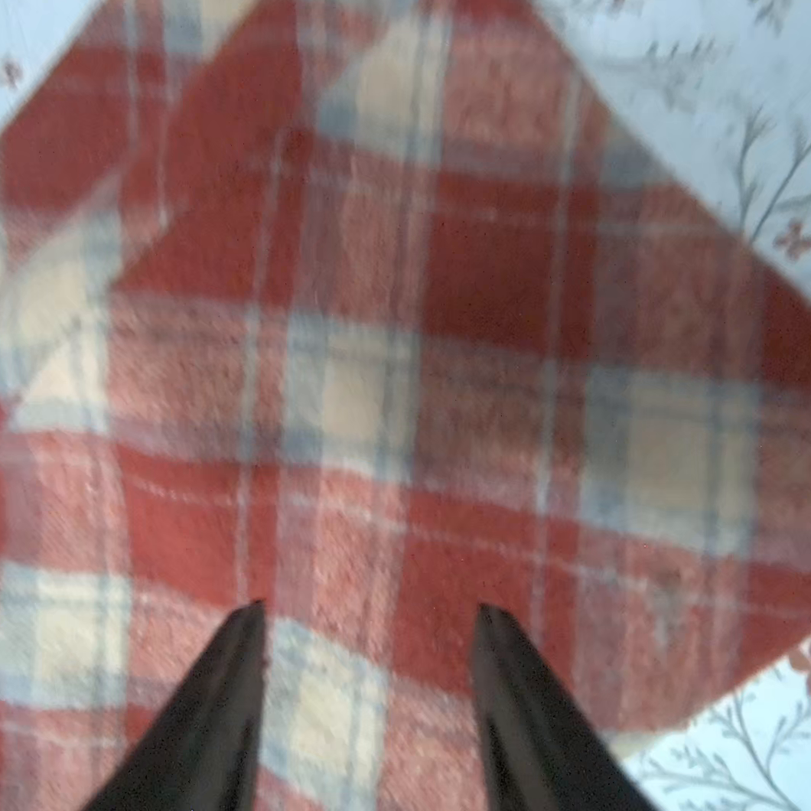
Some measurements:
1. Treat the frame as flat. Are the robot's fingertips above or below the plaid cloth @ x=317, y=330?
below
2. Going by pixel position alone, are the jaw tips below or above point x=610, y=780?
above
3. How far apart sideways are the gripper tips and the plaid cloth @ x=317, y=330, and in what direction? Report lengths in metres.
left: 0.02
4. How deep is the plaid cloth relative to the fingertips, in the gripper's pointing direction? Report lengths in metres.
0.09
